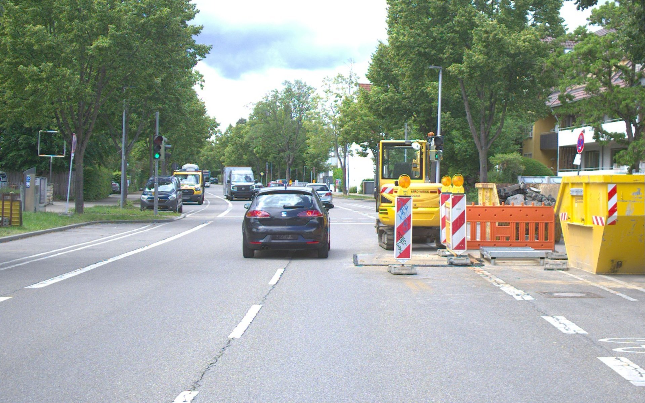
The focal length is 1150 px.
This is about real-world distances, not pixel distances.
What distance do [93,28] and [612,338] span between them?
30792 millimetres

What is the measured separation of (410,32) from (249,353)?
39.1 m

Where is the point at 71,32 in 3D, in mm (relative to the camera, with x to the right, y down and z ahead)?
(-8938, -5901, 41305)

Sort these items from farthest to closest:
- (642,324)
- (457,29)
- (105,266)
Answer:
1. (457,29)
2. (105,266)
3. (642,324)

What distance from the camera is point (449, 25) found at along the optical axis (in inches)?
1924

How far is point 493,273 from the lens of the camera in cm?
1969

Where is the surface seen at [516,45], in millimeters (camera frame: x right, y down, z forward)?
(7810, -6013, 45939)

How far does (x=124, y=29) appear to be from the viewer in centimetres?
3938

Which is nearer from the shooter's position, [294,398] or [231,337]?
[294,398]

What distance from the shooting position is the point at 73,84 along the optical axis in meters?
39.4

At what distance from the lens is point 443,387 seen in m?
8.73

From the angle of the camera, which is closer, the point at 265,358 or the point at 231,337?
the point at 265,358

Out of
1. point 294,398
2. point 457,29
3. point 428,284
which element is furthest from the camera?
point 457,29

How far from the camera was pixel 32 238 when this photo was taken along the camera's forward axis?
30.2 m

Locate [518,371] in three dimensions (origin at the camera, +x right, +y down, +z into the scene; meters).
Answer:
(1.63, 1.43, 9.49)

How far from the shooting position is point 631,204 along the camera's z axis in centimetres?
1822

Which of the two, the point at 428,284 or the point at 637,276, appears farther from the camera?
the point at 637,276

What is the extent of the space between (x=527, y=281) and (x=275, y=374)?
9509mm

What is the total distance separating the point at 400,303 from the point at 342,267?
5929mm

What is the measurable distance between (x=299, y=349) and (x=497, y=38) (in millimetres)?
36616

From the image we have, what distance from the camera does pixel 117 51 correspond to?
39254 millimetres

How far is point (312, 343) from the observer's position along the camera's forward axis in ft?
36.1

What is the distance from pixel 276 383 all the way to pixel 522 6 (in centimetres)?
4249
